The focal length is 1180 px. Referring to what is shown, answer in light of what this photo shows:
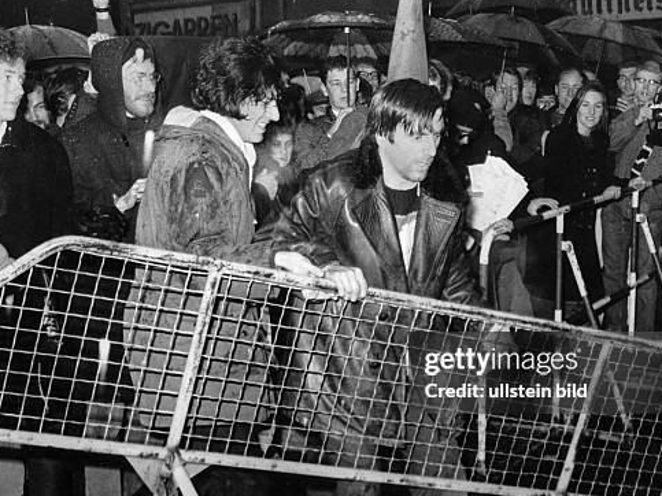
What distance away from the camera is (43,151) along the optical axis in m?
4.96

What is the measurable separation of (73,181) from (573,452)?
2.85m

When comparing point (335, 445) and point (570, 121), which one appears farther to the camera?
point (570, 121)

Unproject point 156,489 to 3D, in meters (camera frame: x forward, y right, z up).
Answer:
(3.36, -0.50, -0.69)

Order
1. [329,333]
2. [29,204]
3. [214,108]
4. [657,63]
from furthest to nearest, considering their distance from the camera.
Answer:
1. [657,63]
2. [29,204]
3. [214,108]
4. [329,333]

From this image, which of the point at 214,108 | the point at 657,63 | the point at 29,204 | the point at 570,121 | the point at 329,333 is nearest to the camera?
the point at 329,333

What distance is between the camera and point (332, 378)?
3597mm

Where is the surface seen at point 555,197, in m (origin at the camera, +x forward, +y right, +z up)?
(7.27, 1.38, 0.31)

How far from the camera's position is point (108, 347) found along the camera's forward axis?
3.50 m

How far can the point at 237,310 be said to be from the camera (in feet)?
12.0

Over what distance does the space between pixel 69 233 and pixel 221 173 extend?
4.87 ft

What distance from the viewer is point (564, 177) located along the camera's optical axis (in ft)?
24.1

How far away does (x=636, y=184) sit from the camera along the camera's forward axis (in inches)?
291

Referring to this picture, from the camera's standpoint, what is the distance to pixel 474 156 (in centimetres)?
685

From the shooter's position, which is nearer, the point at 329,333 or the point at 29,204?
the point at 329,333

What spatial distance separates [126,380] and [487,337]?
4.10 feet

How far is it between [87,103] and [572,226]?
3.00 m

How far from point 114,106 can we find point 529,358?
7.81 ft

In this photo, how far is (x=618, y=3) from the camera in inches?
382

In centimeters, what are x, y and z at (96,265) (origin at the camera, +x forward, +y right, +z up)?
(479, -95, -7)

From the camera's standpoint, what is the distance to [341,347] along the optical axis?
3.65 m

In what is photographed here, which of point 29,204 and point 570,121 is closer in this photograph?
point 29,204

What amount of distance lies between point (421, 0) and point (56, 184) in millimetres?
2179
